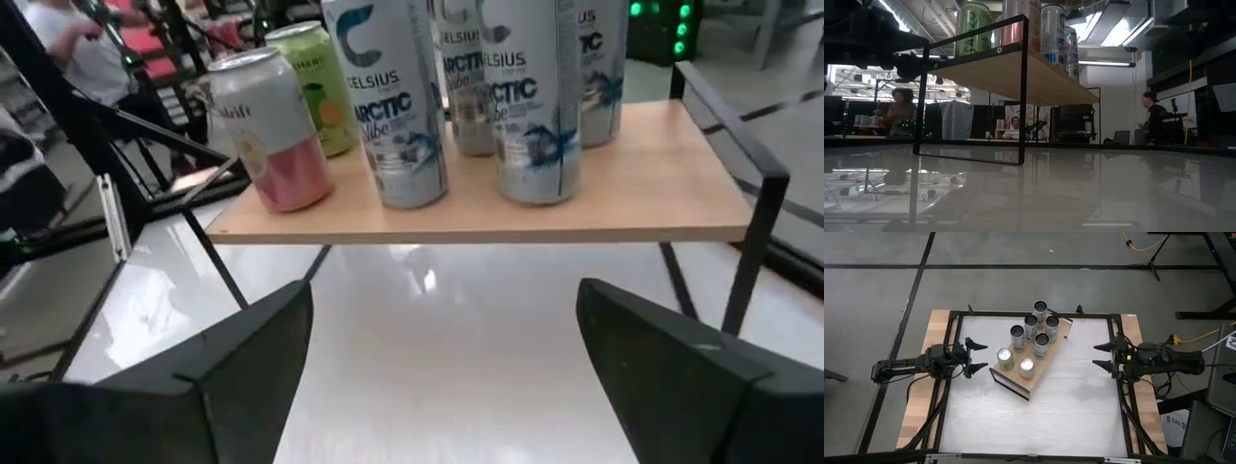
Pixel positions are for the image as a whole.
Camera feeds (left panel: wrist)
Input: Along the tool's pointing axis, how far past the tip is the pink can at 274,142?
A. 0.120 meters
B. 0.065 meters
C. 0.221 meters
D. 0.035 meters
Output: C
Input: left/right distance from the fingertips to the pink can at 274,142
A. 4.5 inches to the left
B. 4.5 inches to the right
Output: A
